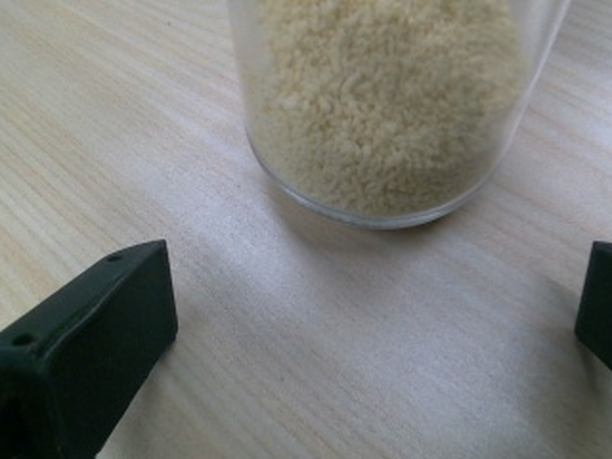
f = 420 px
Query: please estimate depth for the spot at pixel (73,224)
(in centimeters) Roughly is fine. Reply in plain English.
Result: The estimated depth of the spot at pixel (73,224) from the camera is 10 centimeters.
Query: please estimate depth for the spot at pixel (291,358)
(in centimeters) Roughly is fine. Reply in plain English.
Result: The estimated depth of the spot at pixel (291,358) from the camera is 8 centimeters.
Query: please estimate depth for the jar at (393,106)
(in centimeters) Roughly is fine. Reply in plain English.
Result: The estimated depth of the jar at (393,106) from the camera is 7 centimeters.
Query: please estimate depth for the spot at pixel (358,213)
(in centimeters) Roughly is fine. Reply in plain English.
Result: The estimated depth of the spot at pixel (358,213) from the camera is 8 centimeters.
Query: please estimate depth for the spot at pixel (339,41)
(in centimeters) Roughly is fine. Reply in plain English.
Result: The estimated depth of the spot at pixel (339,41) from the camera is 6 centimeters.
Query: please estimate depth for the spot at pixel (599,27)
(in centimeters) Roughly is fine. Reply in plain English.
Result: The estimated depth of the spot at pixel (599,27) from the camera is 12 centimeters.
